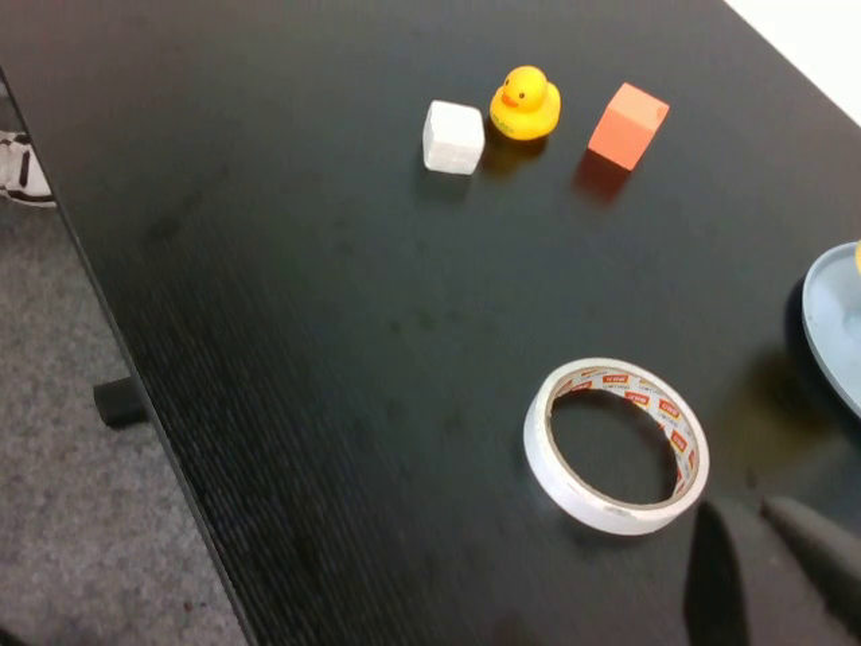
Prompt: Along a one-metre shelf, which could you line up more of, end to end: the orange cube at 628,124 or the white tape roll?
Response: The orange cube.

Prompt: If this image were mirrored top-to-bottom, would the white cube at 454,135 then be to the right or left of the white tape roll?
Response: Left.

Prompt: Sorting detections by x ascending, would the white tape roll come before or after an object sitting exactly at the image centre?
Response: After.

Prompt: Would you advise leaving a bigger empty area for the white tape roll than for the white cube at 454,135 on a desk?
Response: Yes.

